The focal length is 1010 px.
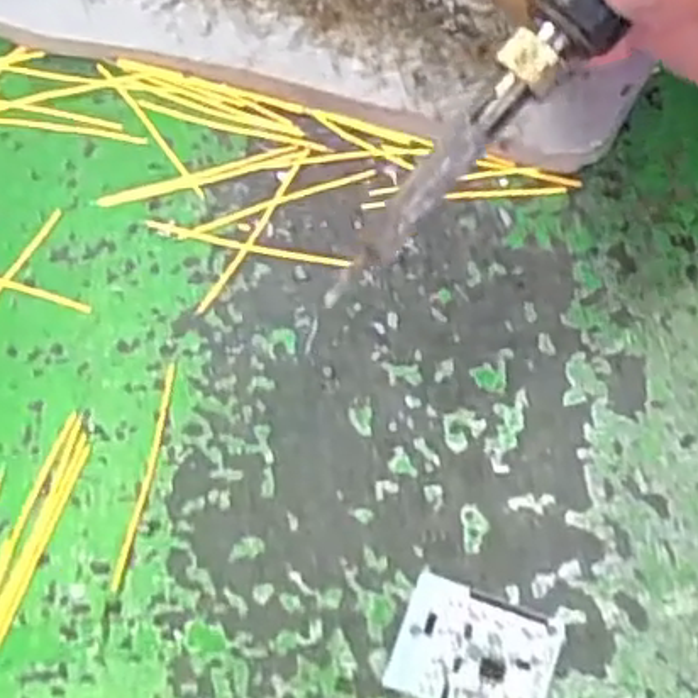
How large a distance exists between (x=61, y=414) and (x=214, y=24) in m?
0.11

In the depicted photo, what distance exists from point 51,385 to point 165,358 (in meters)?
0.03

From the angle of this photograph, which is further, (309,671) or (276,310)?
(276,310)

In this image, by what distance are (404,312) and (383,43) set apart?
75mm

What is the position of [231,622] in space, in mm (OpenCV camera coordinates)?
(-25, 58, 216)

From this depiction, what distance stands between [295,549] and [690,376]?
0.10 metres

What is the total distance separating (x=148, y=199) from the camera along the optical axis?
0.26m

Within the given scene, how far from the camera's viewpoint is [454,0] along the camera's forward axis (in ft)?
0.88

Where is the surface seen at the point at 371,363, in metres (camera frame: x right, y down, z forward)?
(0.005, 0.003, 0.240)

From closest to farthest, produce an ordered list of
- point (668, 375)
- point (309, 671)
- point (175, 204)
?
point (309, 671) < point (668, 375) < point (175, 204)

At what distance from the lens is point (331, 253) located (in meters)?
0.25

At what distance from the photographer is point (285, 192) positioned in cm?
26.0

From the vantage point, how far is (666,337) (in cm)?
23.9

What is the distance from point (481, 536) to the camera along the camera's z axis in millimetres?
222

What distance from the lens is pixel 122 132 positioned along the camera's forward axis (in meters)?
0.27

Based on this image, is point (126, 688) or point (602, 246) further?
point (602, 246)

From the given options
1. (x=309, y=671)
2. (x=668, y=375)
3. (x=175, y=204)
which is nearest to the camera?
(x=309, y=671)

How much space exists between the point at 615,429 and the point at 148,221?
12.7 cm

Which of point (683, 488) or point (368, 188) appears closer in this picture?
point (683, 488)

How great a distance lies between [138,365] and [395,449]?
65 millimetres

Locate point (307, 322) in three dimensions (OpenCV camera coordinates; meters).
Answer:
(-0.010, -0.006, 0.245)

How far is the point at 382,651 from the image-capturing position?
21.2 cm

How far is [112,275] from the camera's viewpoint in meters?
0.25
